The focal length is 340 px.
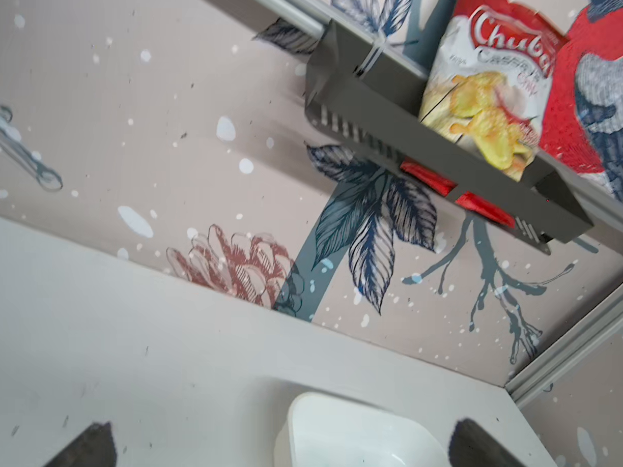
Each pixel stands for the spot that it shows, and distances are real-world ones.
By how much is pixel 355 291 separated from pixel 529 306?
41.5 centimetres

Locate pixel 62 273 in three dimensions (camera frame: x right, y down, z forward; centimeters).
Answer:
(-34.1, 5.2, 43.5)

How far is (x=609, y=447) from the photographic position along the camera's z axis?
2.376 feet

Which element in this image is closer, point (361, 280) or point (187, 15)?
point (187, 15)

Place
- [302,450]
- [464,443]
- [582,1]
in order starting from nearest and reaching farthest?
[464,443], [302,450], [582,1]

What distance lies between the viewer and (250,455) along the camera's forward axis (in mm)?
387

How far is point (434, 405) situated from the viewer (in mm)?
653

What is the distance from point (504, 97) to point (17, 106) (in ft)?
1.958

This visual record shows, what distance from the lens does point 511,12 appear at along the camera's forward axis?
0.467 meters

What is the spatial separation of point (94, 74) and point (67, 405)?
361mm

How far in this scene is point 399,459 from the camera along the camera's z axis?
493 mm

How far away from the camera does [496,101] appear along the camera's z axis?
0.423 m

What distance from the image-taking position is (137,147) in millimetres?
461

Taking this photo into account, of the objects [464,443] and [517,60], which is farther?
[517,60]

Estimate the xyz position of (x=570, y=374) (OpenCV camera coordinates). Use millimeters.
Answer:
(571, 295, 819)

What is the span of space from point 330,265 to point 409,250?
0.153 meters

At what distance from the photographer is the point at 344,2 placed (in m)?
0.442

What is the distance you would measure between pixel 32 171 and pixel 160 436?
1.245ft

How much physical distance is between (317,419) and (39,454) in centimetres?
29.8

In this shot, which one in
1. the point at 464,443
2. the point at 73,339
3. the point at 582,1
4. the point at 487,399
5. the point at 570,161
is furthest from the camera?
the point at 487,399

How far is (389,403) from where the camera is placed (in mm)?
590

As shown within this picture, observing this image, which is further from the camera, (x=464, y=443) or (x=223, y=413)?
(x=223, y=413)

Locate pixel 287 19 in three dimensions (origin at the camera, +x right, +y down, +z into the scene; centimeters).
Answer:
(-3.1, -23.6, 40.8)
